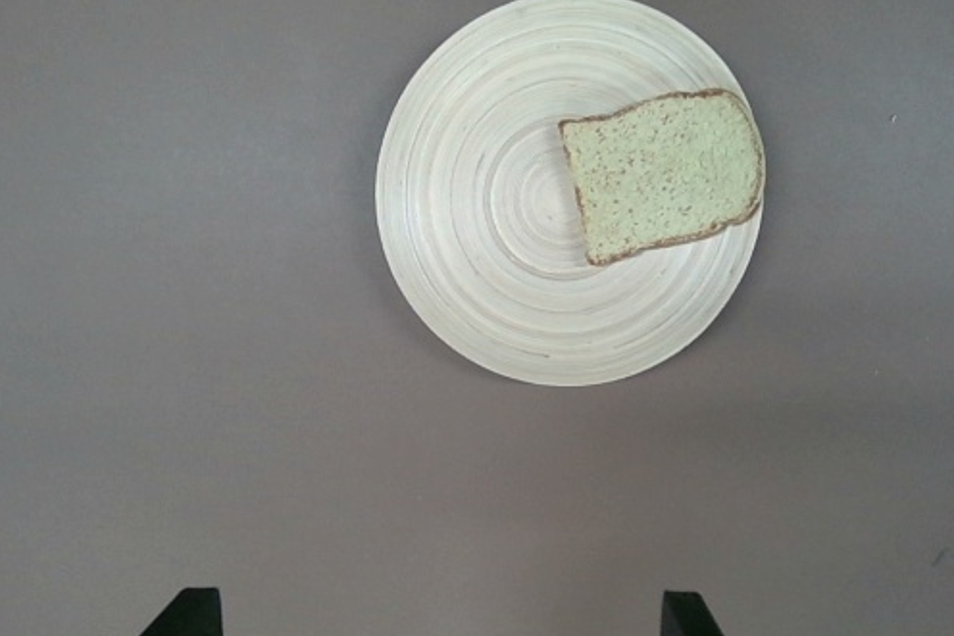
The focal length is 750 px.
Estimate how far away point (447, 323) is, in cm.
62.3
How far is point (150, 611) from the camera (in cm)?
72.0
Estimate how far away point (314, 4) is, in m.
0.610
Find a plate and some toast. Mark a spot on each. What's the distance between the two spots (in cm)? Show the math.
Plate: at (483, 241), depth ≈ 61.4 cm
Toast: at (662, 173), depth ≈ 57.3 cm
Difference in the image plane ≈ 14.5 cm
Depth difference = 61.4 - 57.3 = 4.1 cm
Distance = √(difference in the image plane² + depth difference²) = √(14.5² + 4.1²) = 15.1 cm
